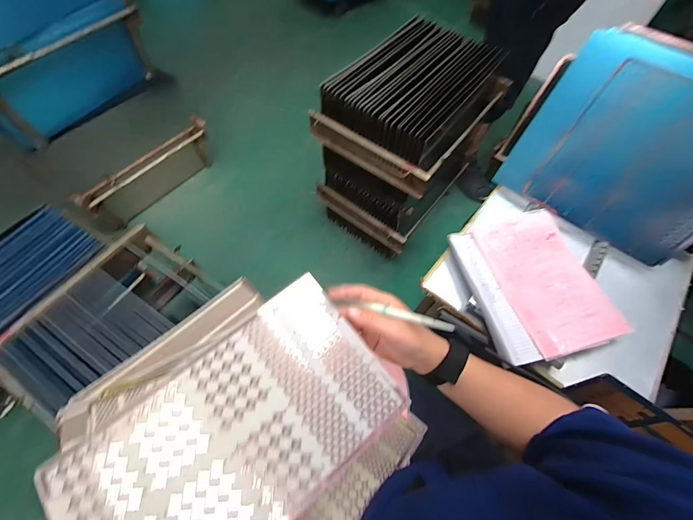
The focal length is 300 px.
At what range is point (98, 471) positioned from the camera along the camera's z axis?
286 mm

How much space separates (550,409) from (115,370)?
2.354 feet

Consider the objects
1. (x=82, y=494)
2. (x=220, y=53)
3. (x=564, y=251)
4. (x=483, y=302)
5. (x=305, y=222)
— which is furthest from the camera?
(x=220, y=53)

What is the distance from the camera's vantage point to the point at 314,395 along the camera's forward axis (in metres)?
0.318

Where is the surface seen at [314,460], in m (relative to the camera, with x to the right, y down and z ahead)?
(-0.032, 0.198, 0.297)

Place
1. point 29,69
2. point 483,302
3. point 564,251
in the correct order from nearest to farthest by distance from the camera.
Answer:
1. point 483,302
2. point 564,251
3. point 29,69

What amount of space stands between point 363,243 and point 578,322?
803 millimetres

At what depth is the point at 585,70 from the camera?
609 mm

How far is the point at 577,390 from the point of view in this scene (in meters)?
0.557

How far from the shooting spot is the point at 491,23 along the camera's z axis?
3.113 ft

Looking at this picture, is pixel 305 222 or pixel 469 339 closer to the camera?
pixel 469 339

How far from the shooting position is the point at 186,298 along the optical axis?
2.994 ft

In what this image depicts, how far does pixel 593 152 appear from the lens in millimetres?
664

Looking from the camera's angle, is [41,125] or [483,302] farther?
[41,125]

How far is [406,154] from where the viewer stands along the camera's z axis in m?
0.782

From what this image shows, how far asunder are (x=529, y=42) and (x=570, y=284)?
974 mm

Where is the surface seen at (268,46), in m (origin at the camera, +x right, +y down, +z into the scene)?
(-0.475, -1.289, 1.822)

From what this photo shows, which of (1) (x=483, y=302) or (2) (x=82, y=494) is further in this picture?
(1) (x=483, y=302)

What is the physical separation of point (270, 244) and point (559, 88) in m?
1.079

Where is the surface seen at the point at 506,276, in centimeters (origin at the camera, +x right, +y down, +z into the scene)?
(34.3, 3.5, 64.5)

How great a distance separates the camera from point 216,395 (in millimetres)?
316

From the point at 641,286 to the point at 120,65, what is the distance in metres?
1.611

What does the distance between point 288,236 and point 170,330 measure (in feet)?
2.471
